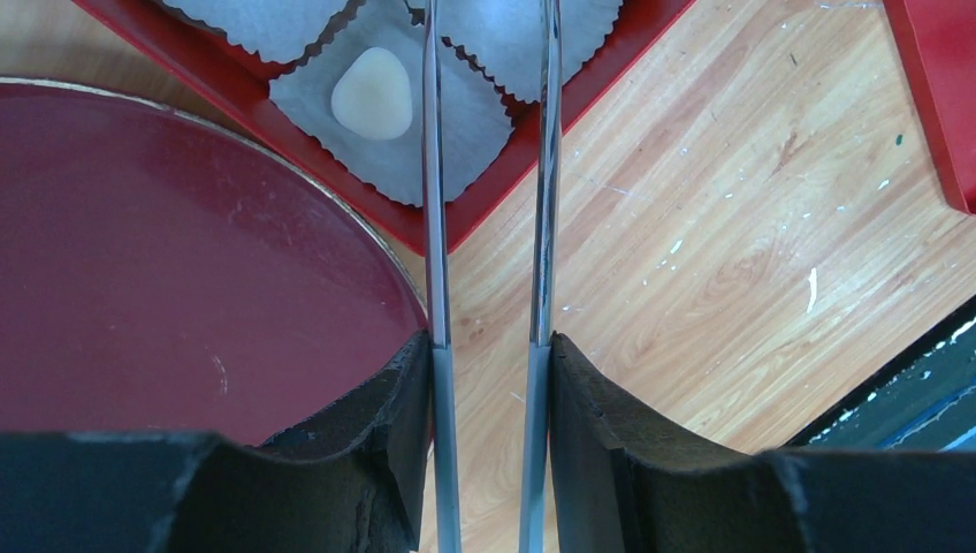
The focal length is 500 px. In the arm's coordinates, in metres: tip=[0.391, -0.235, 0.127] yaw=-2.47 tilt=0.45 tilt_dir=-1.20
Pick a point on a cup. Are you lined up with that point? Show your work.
Cup: at (459, 138)
Spot straight below the gripper: (461, 217)
Gap right in the picture ≈ -0.001 m
Gap up in the picture ≈ 0.042 m
Picture right, in the arm's axes = (cos(yaw), sin(yaw)) = (cos(-2.47), sin(-2.47)) = (-0.783, -0.622)
Picture up, in the arm's axes = (-sin(yaw), cos(yaw)) = (0.622, -0.783)
Move = gap right × picture right + gap up × picture up = -0.001 × (-0.783, -0.622) + 0.042 × (0.622, -0.783) = (0.027, -0.032) m
Target = tip + move = (0.391, -0.235) + (0.027, -0.032) = (0.418, -0.267) m
Distance to move = √(0.027² + (-0.032)²) = 0.042 m
Lined up (within 0.02 m)? 0.042 ≥ 0.02, so no
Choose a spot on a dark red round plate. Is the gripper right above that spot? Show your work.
Dark red round plate: at (172, 266)
Spot straight below the gripper: (461, 217)
Gap right in the picture ≈ -0.137 m
Gap up in the picture ≈ -0.018 m
Picture right, in the arm's axes = (cos(yaw), sin(yaw)) = (cos(-2.47), sin(-2.47)) = (-0.783, -0.622)
Picture up, in the arm's axes = (-sin(yaw), cos(yaw)) = (0.622, -0.783)
Move = gap right × picture right + gap up × picture up = -0.137 × (-0.783, -0.622) + (-0.018) × (0.622, -0.783) = (0.096, 0.099) m
Target = tip + move = (0.391, -0.235) + (0.096, 0.099) = (0.487, -0.136) m
Distance to move = √(0.096² + 0.099²) = 0.138 m
Lined up (within 0.02 m)? 0.138 ≥ 0.02, so no
